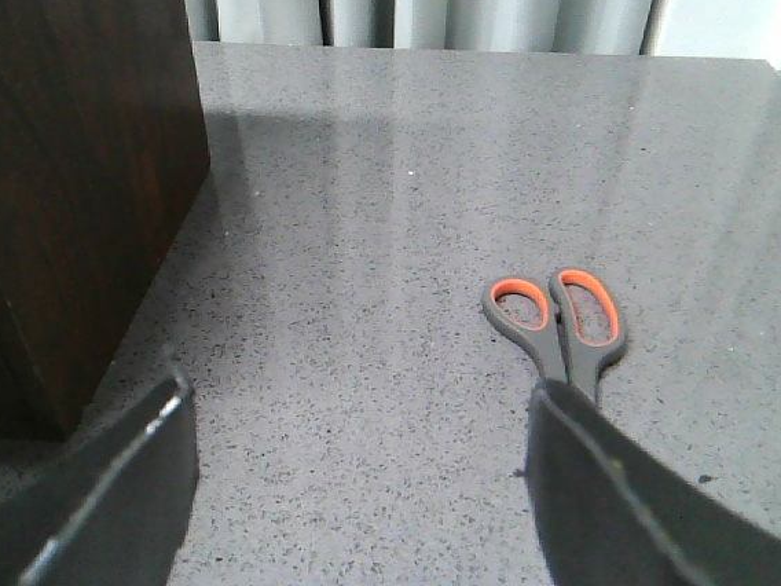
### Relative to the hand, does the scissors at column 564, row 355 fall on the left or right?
Right

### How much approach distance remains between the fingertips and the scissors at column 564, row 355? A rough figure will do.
0.22 meters

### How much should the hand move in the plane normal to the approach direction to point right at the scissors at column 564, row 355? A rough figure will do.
0.11 meters to the right, then 0.11 meters down

